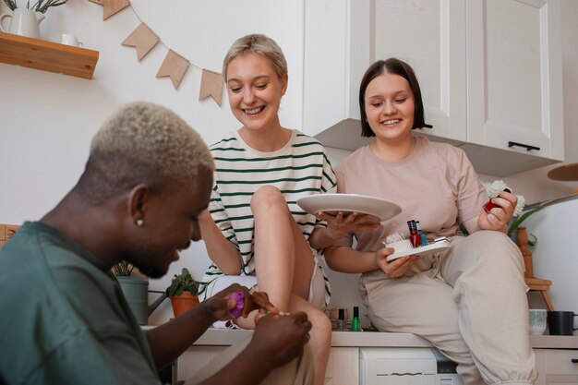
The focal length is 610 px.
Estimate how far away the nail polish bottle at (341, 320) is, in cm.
183.3
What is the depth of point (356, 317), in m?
1.833
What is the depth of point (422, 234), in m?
1.556
